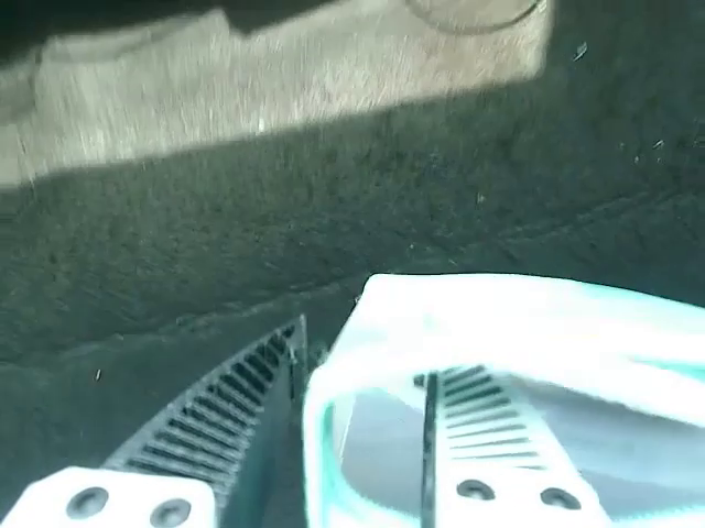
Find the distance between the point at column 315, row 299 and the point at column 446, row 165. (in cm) about 11.1 centimetres
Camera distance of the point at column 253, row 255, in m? about 0.298 metres
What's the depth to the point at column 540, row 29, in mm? about 288 millimetres
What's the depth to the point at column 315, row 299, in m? about 0.298 metres
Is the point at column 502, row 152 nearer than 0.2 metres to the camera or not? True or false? false
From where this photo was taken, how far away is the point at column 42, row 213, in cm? about 29.6 centimetres
